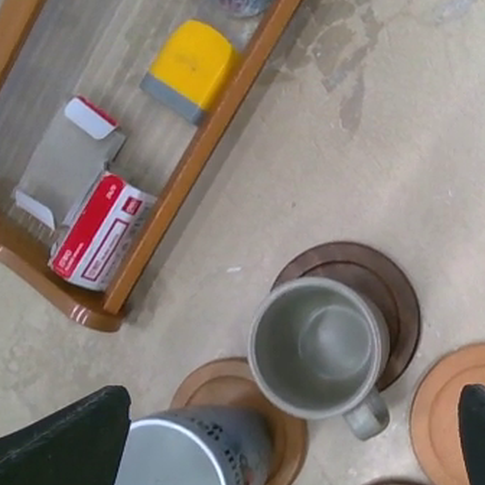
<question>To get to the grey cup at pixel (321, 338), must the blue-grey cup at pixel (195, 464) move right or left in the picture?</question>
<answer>right</answer>
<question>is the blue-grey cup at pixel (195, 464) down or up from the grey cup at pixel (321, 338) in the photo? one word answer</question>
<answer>down</answer>
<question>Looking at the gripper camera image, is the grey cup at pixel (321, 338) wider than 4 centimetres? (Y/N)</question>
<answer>Y</answer>
